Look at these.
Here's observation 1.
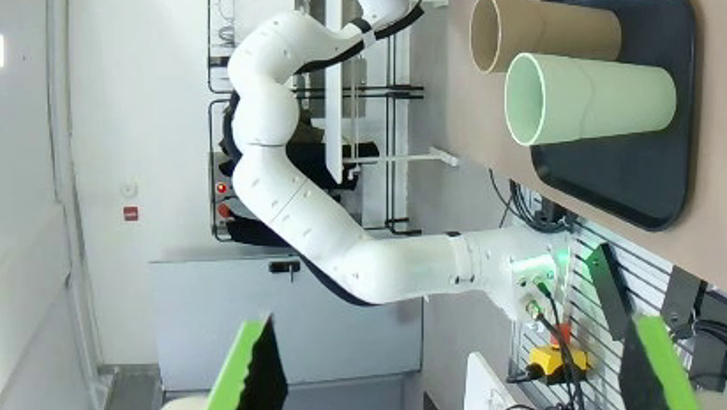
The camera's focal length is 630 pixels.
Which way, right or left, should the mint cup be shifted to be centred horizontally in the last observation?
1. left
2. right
1
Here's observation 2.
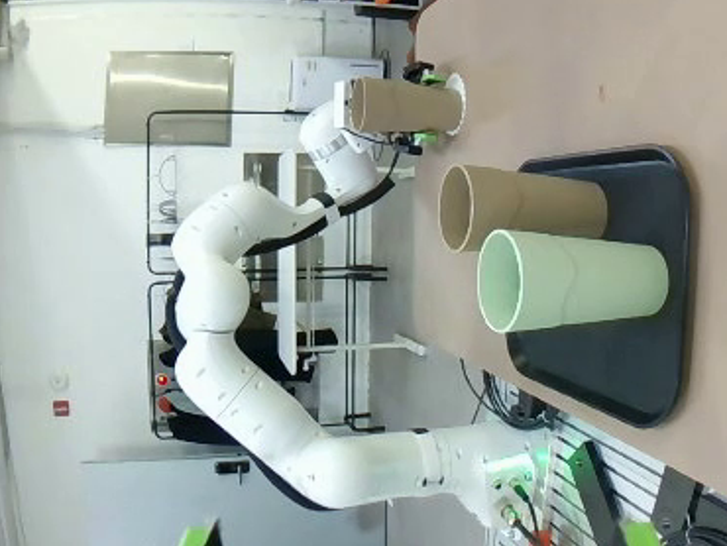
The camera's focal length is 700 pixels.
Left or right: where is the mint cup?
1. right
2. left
1
